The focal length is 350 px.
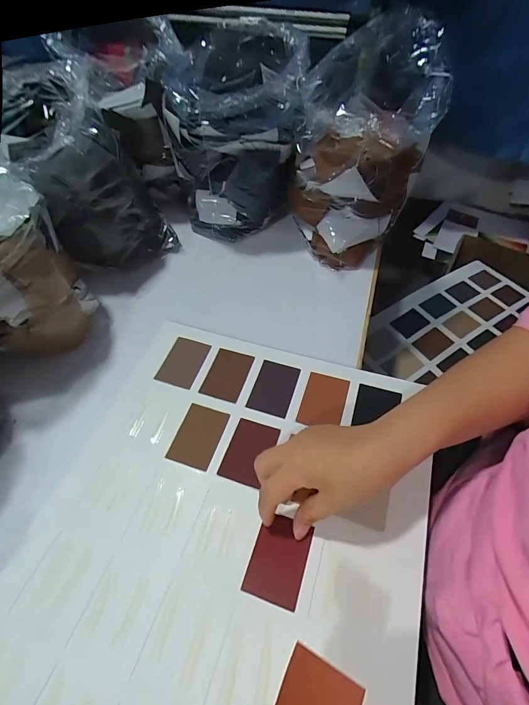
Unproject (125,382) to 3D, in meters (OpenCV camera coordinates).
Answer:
(-0.169, 0.037, 0.431)

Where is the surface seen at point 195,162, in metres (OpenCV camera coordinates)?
(-0.101, -0.278, 0.518)

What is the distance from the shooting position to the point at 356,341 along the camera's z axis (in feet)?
1.853

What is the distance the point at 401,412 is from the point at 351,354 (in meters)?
0.254

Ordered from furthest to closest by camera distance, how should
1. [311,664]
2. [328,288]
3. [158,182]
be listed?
[158,182], [328,288], [311,664]

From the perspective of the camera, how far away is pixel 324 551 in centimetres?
31.7

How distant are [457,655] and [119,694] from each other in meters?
0.264

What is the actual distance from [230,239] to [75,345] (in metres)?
0.294

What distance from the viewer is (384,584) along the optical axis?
0.991 ft

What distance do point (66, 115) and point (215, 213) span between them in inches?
8.92

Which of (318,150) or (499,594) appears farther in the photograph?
(318,150)

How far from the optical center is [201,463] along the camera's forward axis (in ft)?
1.214

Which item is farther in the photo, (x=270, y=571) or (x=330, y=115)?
(x=330, y=115)

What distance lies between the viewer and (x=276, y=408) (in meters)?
0.405

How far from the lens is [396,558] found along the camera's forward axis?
31.2 cm

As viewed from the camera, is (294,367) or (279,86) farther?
(279,86)

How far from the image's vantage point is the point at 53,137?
0.414 meters

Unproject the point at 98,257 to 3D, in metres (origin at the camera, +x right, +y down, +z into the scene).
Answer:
(-0.249, -0.142, 0.532)

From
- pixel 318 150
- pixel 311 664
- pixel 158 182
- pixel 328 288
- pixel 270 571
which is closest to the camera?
pixel 311 664

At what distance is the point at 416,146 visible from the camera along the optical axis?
0.474 metres

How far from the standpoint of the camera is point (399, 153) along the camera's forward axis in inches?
18.12

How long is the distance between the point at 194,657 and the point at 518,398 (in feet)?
1.137

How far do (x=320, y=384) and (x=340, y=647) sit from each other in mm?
241
